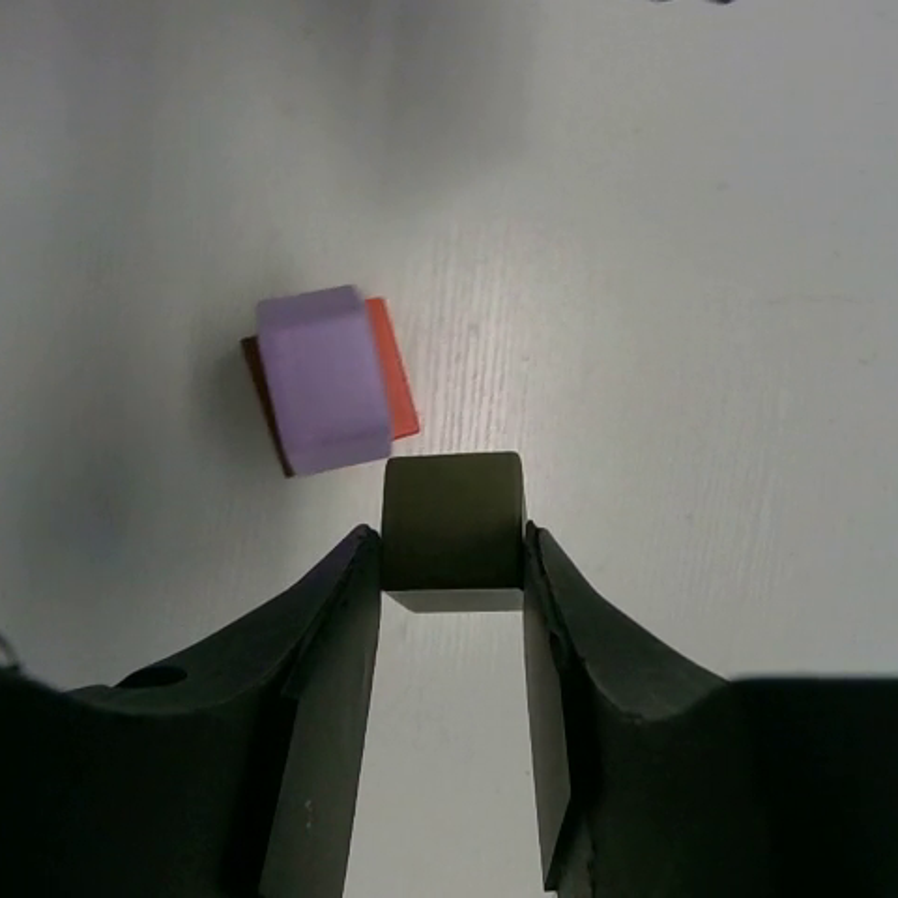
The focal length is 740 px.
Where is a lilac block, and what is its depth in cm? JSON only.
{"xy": [317, 341], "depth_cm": 19.6}
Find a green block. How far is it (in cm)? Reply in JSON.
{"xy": [453, 515], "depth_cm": 15.1}
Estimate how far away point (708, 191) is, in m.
0.359
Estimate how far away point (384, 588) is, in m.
0.145
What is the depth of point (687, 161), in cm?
35.5
